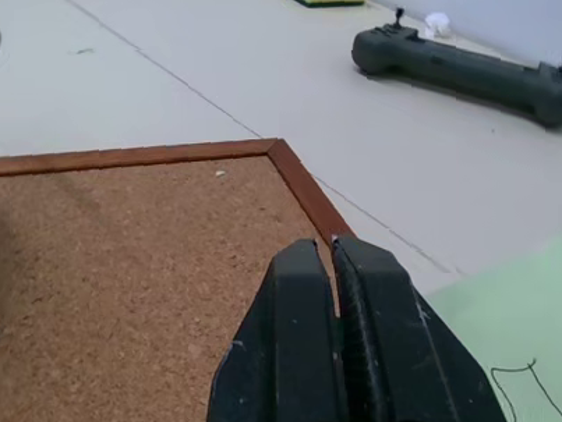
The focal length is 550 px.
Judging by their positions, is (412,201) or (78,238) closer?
(78,238)

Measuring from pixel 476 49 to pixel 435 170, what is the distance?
0.313 metres

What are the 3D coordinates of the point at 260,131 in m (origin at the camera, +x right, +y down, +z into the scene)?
(-0.015, -0.056, 0.390)

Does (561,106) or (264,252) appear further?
(561,106)

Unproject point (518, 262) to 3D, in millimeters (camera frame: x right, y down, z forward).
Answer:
(129, 28, 299)

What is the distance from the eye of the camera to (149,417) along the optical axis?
18.9 centimetres

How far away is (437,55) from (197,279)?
1.093 ft

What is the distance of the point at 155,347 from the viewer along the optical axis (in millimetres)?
213

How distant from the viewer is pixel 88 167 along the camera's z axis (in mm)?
308

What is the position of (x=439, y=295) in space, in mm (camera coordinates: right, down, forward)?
(76, 41, 263)

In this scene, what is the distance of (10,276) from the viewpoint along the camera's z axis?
0.765 ft

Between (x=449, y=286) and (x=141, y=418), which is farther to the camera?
(x=449, y=286)

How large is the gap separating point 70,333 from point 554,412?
0.189 m

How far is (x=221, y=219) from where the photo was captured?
28.7 centimetres

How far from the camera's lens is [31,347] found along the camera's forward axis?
0.205 m

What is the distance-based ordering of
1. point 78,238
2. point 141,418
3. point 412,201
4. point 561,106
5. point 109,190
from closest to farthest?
point 141,418
point 78,238
point 109,190
point 412,201
point 561,106

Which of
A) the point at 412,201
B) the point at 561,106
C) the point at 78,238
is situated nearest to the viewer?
the point at 78,238

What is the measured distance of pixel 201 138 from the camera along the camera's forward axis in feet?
1.220

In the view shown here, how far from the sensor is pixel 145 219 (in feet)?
0.914

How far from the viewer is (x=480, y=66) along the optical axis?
0.466m

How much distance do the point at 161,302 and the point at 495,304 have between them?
15.6 cm

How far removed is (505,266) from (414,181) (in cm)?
8.8

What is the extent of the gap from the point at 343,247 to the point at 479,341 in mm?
173
